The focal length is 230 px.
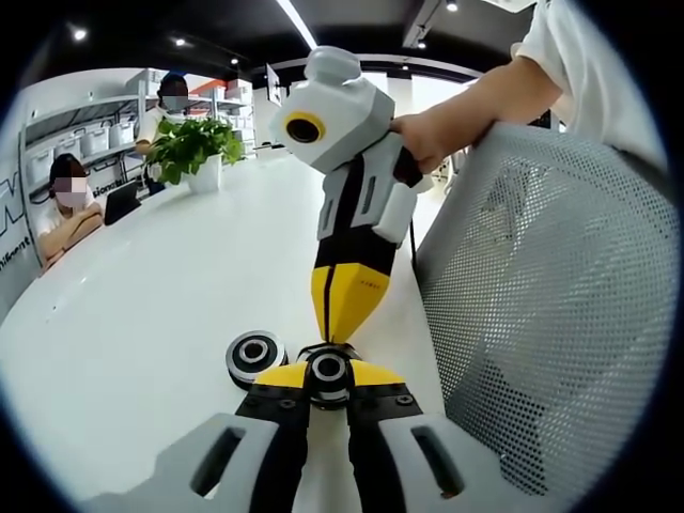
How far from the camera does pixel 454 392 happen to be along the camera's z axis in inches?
5.03

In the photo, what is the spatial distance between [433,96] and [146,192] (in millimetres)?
6102

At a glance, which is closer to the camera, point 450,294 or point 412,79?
point 450,294

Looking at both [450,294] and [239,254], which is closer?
[450,294]

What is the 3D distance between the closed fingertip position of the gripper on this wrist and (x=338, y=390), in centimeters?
1.8

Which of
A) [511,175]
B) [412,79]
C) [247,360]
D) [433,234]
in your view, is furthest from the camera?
[412,79]

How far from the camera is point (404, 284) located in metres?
0.221

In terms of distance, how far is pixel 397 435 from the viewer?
49 millimetres

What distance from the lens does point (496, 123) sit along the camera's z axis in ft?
0.523

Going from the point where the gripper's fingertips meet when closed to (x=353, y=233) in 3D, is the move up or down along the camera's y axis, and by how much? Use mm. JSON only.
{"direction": "up", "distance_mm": 74}

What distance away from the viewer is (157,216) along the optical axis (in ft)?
1.662

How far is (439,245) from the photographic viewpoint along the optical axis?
8.98 inches

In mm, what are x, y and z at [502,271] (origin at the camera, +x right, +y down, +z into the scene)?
(130, 10, 142)

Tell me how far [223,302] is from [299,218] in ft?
0.726

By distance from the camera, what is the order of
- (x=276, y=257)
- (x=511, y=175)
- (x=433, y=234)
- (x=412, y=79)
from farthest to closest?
1. (x=412, y=79)
2. (x=276, y=257)
3. (x=433, y=234)
4. (x=511, y=175)

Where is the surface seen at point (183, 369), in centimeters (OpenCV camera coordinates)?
(-12.0, 8.7, 13.2)

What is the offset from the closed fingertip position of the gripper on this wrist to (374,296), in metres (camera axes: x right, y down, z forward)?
(0.018, -0.038, 0.009)

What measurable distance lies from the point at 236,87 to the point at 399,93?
374.4cm

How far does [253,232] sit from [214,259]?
0.288ft

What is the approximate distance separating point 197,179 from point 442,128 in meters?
0.766

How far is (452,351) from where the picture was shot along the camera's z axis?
15.6cm

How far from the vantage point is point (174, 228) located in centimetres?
39.9

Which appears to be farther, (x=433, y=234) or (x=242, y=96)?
(x=242, y=96)

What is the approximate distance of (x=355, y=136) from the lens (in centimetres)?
13.2

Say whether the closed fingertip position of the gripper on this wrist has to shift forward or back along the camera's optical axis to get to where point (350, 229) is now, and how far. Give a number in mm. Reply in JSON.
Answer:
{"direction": "forward", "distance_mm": 19}

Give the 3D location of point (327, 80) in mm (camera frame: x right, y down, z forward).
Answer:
(-6, -117, 115)

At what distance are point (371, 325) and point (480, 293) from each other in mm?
95
